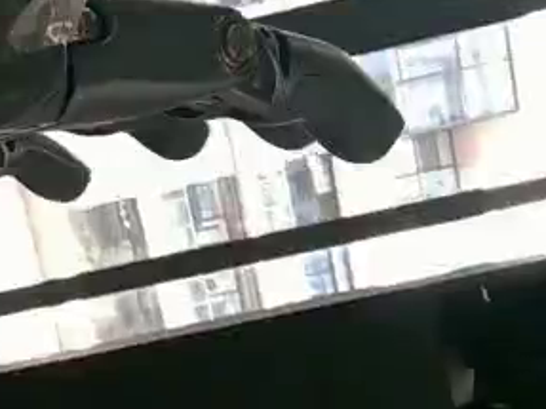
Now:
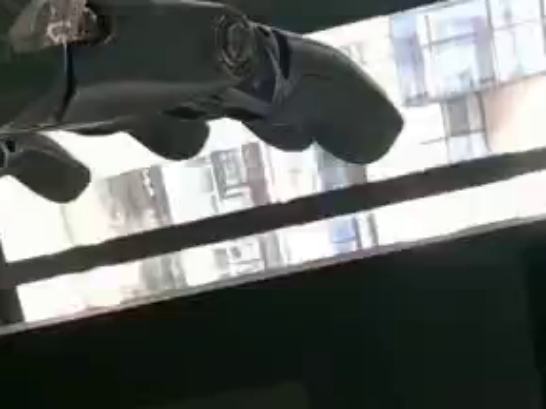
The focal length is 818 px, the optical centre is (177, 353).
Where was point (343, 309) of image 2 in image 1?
[270, 362]
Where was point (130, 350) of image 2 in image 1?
[65, 401]
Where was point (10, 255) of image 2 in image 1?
out of view
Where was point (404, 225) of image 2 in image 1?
[378, 260]
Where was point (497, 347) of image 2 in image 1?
[418, 399]
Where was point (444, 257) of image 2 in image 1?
[365, 313]
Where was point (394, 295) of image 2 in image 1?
[319, 349]
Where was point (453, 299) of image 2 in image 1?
[375, 353]
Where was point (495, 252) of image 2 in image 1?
[414, 308]
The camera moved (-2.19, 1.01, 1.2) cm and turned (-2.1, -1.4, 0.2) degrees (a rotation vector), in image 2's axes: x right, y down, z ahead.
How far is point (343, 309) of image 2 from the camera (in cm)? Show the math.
In image 1: (270, 362)
Lens distortion: small
With the camera's turn undone = (270, 362) rotated by (2.1, 1.4, -0.2) degrees = (290, 332)
Disparity in x = 290 - 343 = -53 px
Pixels from centre = 290 - 177 = 113 px
Depth = (focal length * move right - pixels from centre * move ahead) / disparity = (818 * (-2.19) - 113 * 1.2) / (-53) = (-1791.42 - 135.6) / (-53) = -1927.02 / (-53) = 36.4 cm
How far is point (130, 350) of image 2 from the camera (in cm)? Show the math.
In image 1: (65, 401)
Lens distortion: small
With the camera's turn undone = (65, 401) rotated by (2.1, 1.4, -0.2) degrees = (86, 371)
Disparity in x = 86 - 130 = -44 px
Pixels from centre = 86 - 177 = -91 px
Depth = (focal length * move right - pixels from centre * move ahead) / disparity = (818 * (-2.19) - (-91) * 1.2) / (-44) = (-1791.42 - (-109.2)) / (-44) = -1682.22 / (-44) = 38.2 cm
